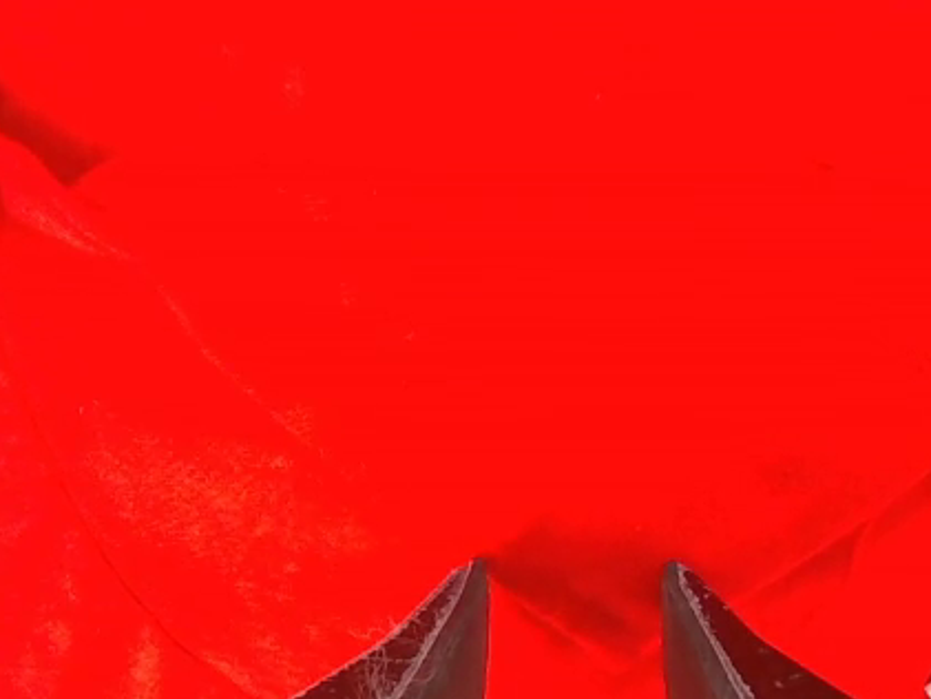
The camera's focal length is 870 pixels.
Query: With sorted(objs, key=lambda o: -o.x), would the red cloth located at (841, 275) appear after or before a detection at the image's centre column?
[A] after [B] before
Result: B
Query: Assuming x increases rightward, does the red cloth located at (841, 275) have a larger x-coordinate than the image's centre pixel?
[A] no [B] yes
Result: B
